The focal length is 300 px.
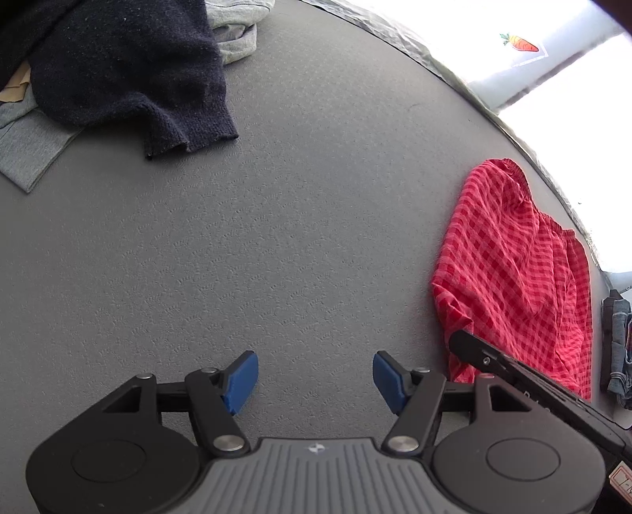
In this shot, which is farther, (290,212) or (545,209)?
(545,209)

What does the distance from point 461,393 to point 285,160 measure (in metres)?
0.193

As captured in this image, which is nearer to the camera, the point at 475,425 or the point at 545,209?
the point at 475,425

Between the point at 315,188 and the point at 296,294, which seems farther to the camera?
the point at 315,188

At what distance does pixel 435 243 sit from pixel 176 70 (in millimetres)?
261

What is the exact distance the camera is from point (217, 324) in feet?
0.534

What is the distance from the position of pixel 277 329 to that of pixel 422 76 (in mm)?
430

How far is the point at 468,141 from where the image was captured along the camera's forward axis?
34.0cm

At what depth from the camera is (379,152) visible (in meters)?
0.251

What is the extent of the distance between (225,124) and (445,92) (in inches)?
15.01

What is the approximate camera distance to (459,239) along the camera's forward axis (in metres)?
0.246

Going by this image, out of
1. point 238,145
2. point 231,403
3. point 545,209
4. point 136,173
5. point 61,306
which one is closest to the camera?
point 231,403

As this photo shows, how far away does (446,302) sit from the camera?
21.7 cm

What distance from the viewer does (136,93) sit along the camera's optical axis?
0.481 feet

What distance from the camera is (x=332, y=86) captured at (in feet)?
0.831

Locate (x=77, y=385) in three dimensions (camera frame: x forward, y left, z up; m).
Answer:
(0.120, 0.135, -0.055)

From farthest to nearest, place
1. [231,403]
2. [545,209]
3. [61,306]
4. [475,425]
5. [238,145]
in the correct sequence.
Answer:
[545,209] → [238,145] → [61,306] → [231,403] → [475,425]

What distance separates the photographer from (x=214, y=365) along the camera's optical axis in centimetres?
15.7

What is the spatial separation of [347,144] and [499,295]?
0.212 m

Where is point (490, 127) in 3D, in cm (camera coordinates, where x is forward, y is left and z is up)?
(40.2, -31.4, 28.9)

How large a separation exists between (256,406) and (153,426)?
0.343 feet

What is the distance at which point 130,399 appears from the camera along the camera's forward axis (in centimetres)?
7.8

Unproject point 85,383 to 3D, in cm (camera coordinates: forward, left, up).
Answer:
(12.3, 12.9, -5.3)
